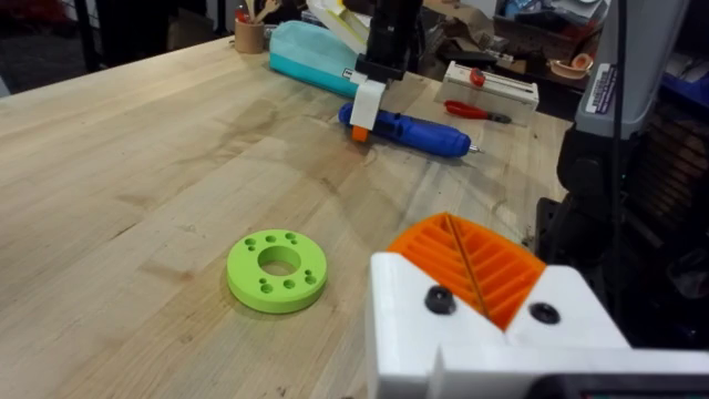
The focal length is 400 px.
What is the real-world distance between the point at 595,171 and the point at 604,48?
10.9 centimetres

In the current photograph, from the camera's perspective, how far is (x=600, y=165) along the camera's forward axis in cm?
37.2

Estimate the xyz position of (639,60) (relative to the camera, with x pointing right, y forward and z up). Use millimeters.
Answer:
(243, 339, 120)

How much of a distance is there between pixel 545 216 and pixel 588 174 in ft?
0.37

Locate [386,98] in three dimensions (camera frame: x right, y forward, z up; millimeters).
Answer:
(64, 737, 193)

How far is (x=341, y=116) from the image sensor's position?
23.62 inches

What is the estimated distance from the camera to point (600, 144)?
371mm

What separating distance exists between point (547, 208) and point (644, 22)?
9.12 inches

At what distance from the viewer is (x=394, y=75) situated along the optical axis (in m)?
0.54

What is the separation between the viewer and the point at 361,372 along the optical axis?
11.87 inches

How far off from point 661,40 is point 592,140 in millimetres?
92

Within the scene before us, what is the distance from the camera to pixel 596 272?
416 millimetres

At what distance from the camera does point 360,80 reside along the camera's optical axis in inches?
21.59

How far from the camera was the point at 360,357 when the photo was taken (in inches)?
12.25

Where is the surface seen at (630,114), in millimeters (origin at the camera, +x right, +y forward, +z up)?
(249, 359, 79)

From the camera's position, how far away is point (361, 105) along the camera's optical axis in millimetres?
539

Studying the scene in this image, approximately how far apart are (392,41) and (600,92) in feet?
0.84
